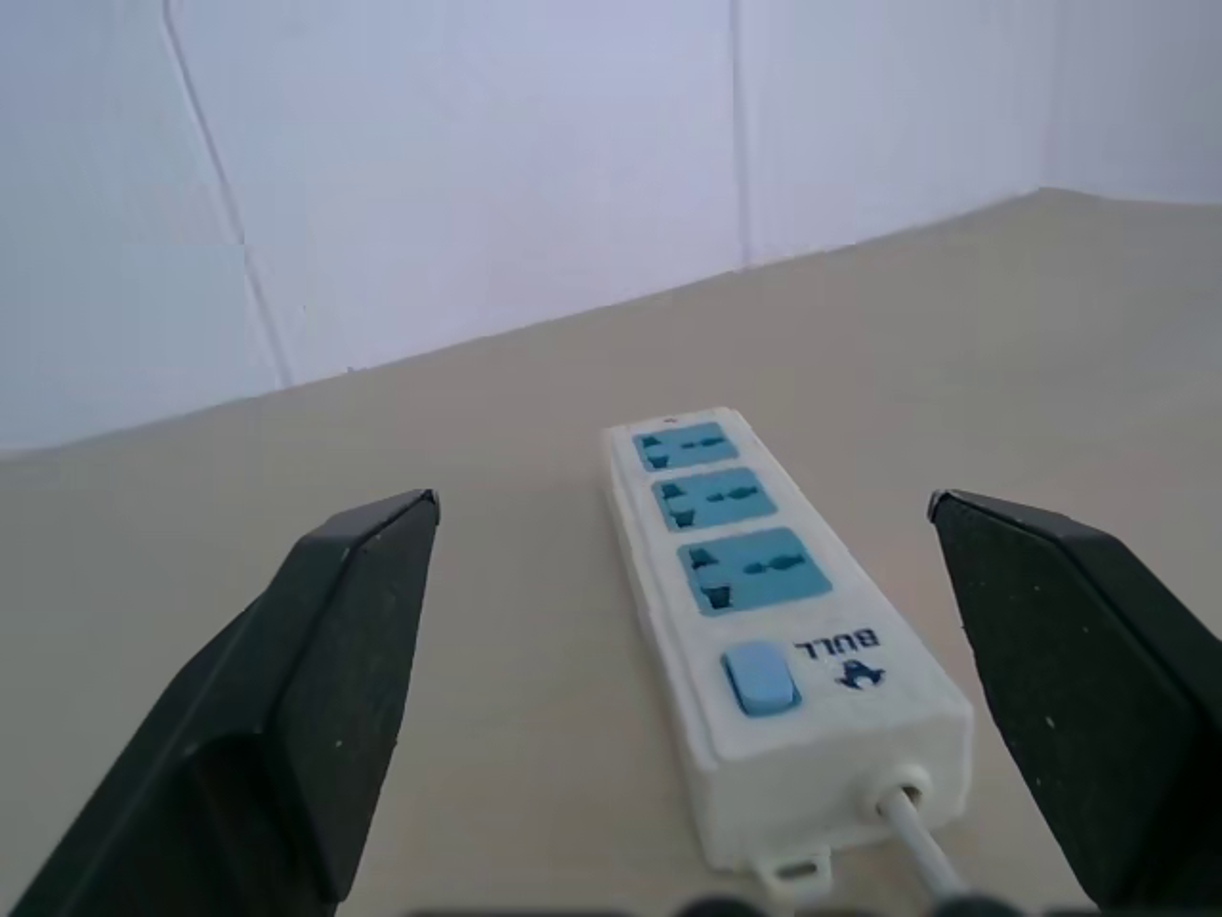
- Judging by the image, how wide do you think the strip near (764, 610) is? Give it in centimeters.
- roughly 5.6cm
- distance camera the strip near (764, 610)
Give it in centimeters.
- 18.1cm or so.
